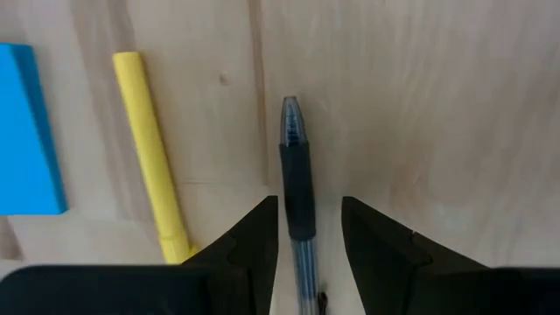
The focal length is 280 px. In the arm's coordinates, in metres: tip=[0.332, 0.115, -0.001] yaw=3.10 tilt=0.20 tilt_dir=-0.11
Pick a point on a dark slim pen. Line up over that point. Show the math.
Dark slim pen: at (294, 144)
Going straight down, the gripper lands at: (308, 207)
Offset right in the image: about -0.006 m
Offset up in the image: about 0.026 m
Image right, in the arm's axes = (cos(yaw), sin(yaw)) = (cos(3.10), sin(3.10)) = (-0.999, 0.042)
Image up, in the arm's axes = (-sin(yaw), cos(yaw)) = (-0.042, -0.999)
Move = offset right * image right + offset up * image up = -0.006 * (-0.999, 0.042) + 0.026 * (-0.042, -0.999) = (0.005, -0.026) m
New position = tip + move = (0.332, 0.115) + (0.005, -0.026) = (0.337, 0.089) m
Distance to move = sqrt(0.005^2 + (-0.026)^2) = 0.026 m
Lined up already (within 0.02 m)? 0.026 >= 0.02, so no
